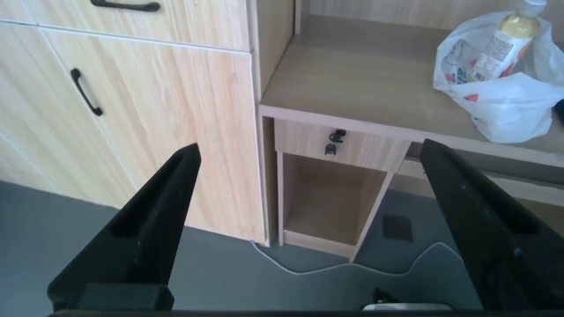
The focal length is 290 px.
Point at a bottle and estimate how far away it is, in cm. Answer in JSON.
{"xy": [520, 25], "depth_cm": 49.7}
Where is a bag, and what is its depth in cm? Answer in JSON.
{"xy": [508, 102], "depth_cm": 45.5}
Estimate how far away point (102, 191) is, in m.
0.926
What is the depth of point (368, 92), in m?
0.571
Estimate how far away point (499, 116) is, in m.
0.464
